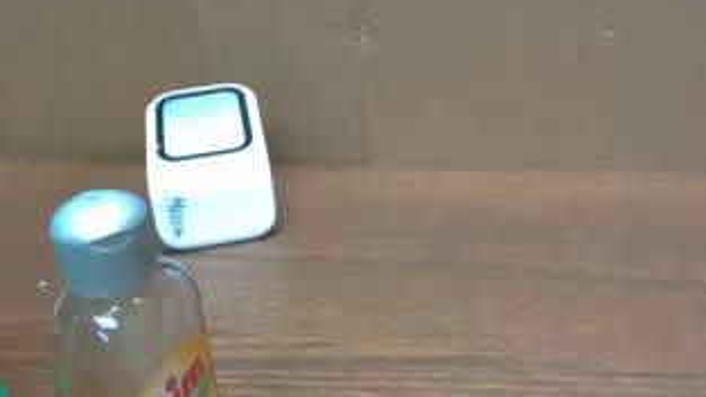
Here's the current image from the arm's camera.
### If the goal is to get the scanner nearer the photo's vertical midline, should I tap its right or left side?
Left.

### Measuring x from the photo's centre, increasing to the right, is the scanner's horizontal error positive or negative?
Negative.

